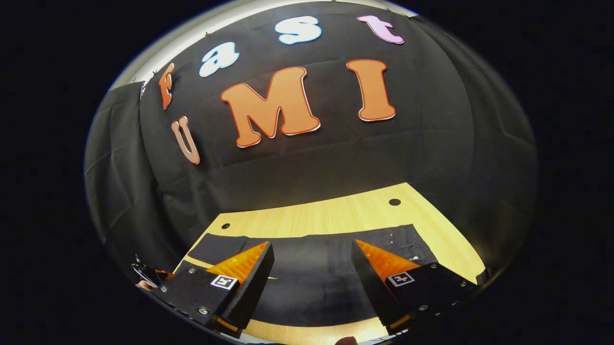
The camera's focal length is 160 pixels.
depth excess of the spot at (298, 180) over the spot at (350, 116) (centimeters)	16.7
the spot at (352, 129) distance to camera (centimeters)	57.0
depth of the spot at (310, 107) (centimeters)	52.3
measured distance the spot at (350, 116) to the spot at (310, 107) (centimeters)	16.3
